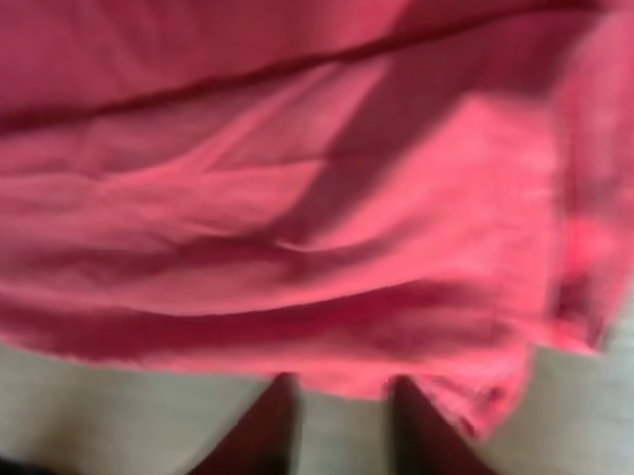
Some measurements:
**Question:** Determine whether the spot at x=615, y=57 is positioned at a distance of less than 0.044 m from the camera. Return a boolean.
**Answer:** false

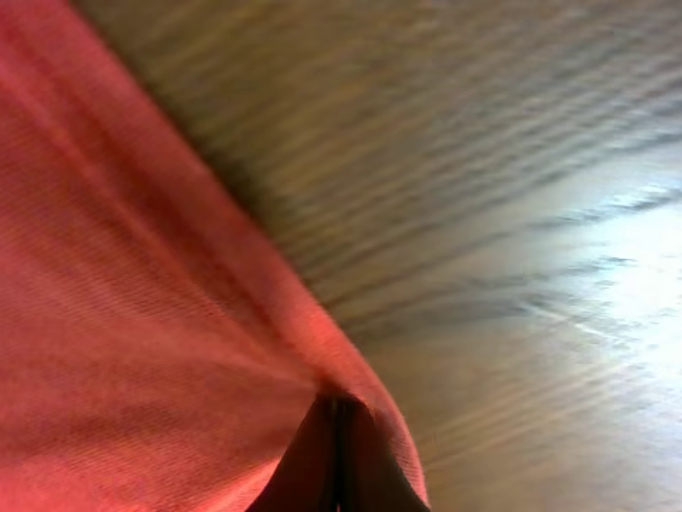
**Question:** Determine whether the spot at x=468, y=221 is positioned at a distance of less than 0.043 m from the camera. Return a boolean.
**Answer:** false

